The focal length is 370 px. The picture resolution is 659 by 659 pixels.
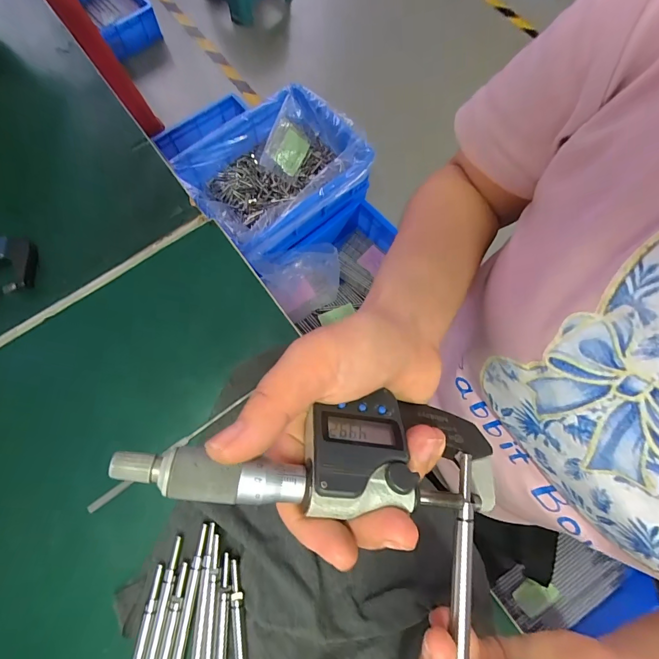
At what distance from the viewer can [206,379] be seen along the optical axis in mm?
287

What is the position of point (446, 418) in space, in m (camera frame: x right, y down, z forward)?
(0.060, 0.046, 0.189)

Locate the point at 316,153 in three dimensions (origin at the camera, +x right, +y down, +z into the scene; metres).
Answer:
(-0.033, -0.439, 0.921)

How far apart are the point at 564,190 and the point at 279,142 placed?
82.1cm

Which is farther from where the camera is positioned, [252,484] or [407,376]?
[407,376]

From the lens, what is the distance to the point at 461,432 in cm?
18.5

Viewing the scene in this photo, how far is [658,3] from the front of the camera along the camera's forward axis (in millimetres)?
136

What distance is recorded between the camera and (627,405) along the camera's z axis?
0.571 ft

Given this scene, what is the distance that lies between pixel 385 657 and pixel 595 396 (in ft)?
0.682

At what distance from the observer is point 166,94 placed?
4.170 ft

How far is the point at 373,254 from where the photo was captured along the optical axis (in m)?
0.938

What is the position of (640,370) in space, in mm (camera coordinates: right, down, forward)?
(140, 19, 166)

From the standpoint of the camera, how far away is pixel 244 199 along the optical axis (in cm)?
90.5

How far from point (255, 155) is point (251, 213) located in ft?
0.498

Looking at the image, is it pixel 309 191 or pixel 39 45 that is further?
pixel 309 191

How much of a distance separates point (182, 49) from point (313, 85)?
80.5 cm

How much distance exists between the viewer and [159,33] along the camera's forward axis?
1.161 m

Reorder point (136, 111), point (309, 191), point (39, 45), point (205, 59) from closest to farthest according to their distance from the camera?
point (39, 45)
point (309, 191)
point (136, 111)
point (205, 59)

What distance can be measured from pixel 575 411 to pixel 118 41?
1452 millimetres

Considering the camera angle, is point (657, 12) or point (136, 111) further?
point (136, 111)

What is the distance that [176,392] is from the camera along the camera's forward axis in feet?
0.930

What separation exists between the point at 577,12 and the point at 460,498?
0.221 meters

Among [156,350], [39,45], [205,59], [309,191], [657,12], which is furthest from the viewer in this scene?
[205,59]
